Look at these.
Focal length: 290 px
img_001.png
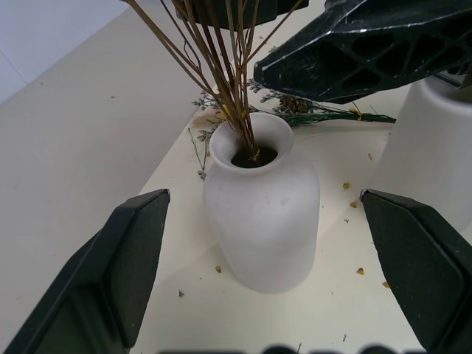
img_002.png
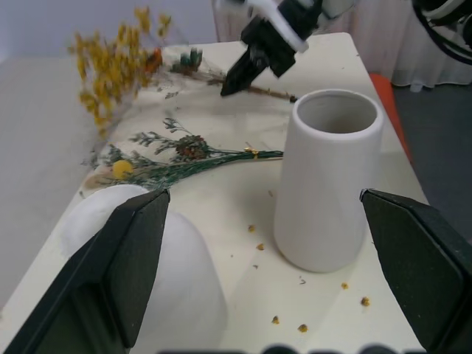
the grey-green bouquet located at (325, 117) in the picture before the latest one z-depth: 36 centimeters
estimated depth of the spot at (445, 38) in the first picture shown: 8 centimeters
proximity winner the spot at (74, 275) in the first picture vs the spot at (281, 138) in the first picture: the spot at (74, 275) in the first picture
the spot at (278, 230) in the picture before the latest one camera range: 18 centimeters
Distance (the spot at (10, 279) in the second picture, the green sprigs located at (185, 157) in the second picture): 23 centimeters
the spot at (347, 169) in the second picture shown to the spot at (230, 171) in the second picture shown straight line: 19 centimeters
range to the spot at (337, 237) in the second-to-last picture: 26 centimeters
